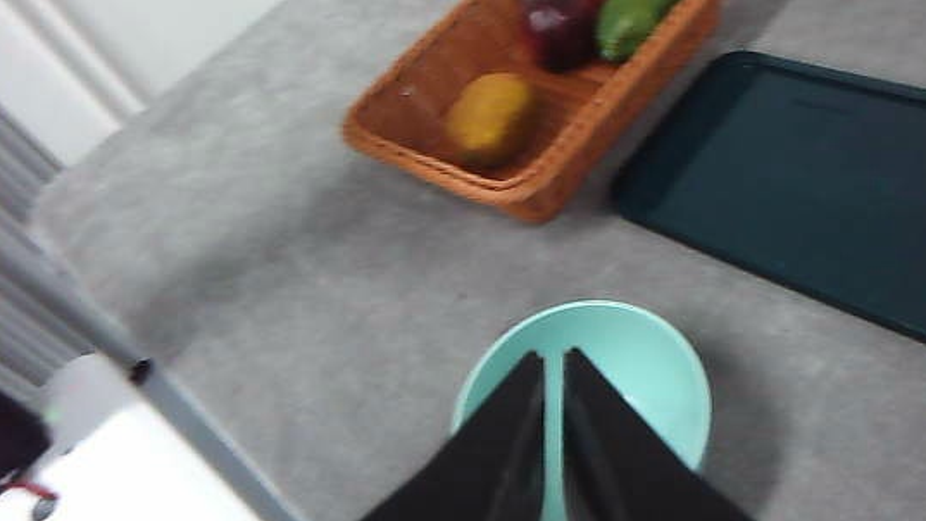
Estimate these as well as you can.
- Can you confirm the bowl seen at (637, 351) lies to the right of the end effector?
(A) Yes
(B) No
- A
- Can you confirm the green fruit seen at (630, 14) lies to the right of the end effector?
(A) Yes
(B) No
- A
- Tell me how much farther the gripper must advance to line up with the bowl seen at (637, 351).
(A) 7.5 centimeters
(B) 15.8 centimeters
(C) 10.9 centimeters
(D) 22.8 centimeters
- D
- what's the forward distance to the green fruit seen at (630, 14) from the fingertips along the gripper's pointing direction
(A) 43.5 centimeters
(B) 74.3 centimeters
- A
